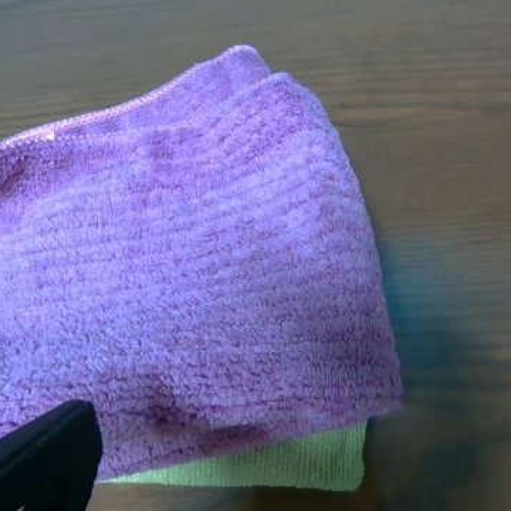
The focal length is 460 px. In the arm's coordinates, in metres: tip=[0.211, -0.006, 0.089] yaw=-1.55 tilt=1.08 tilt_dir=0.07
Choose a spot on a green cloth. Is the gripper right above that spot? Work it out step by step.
Green cloth: pixel (312, 462)
Spot straight below the gripper: (316, 484)
Error right in the image ≈ -0.001 m
Error up in the image ≈ 0.006 m
Image right, in the arm's axes = (cos(yaw), sin(yaw)) = (cos(-1.55), sin(-1.55)) = (0.021, -1.000)
Image up, in the arm's axes = (-sin(yaw), cos(yaw)) = (1.000, 0.021)
Move = error right × image right + error up × image up = -0.001 × (0.021, -1.000) + 0.006 × (1.000, 0.021) = (0.006, 0.001) m
Goal = tip + move = (0.211, -0.006) + (0.006, 0.001) = (0.217, -0.005) m
Length of the move = √(0.006² + 0.001²) = 0.006 m
Lined up (within 0.02 m)? 0.006 < 0.02, so yes
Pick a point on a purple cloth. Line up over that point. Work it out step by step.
Purple cloth: pixel (163, 293)
Spot straight below the gripper: (316, 484)
Error right in the image ≈ -0.051 m
Error up in the image ≈ 0.055 m
Image right, in the arm's axes = (cos(yaw), sin(yaw)) = (cos(-1.55), sin(-1.55)) = (0.021, -1.000)
Image up, in the arm's axes = (-sin(yaw), cos(yaw)) = (1.000, 0.021)
Move = error right × image right + error up × image up = -0.051 × (0.021, -1.000) + 0.055 × (1.000, 0.021) = (0.054, 0.052) m
Goal = tip + move = (0.211, -0.006) + (0.054, 0.052) = (0.265, 0.046) m
Length of the move = √(0.054² + 0.052²) = 0.075 m
Lined up already (within 0.02 m)? 0.075 ≥ 0.02, so no
